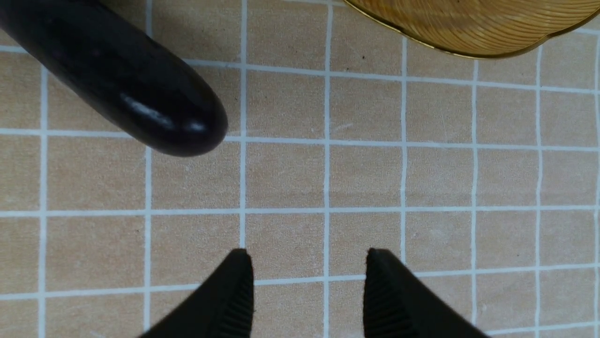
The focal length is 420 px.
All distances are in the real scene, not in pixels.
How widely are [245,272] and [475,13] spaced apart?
0.23 m

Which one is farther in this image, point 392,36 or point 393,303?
point 392,36

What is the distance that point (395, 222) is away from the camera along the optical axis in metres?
0.25

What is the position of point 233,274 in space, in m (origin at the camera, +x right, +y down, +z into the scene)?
(-0.016, 0.023, 0.097)

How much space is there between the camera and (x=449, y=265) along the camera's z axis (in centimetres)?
26.2

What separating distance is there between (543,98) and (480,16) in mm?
74

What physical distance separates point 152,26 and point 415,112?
155mm

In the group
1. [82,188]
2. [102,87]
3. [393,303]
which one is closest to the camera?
[393,303]

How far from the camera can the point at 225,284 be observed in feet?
0.30

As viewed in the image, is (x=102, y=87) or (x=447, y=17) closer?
(x=102, y=87)

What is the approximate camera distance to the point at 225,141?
22.8cm

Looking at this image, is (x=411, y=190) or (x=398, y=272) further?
(x=411, y=190)

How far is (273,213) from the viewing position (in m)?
0.23

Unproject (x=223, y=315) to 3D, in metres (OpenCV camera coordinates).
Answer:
(-0.015, 0.027, 0.081)

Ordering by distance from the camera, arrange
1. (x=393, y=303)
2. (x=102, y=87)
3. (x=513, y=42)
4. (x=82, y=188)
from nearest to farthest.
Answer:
(x=393, y=303) → (x=102, y=87) → (x=82, y=188) → (x=513, y=42)

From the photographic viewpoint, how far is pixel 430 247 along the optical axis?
25.9 centimetres

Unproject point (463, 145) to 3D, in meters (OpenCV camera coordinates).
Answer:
(0.100, -0.018, 0.264)

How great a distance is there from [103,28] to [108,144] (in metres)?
0.06

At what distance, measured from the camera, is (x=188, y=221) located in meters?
0.22

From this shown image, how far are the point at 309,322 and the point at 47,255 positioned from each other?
0.14 metres

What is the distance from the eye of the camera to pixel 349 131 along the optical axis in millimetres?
246

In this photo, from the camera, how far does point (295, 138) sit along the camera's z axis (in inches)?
9.33

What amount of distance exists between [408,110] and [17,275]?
22.5 cm
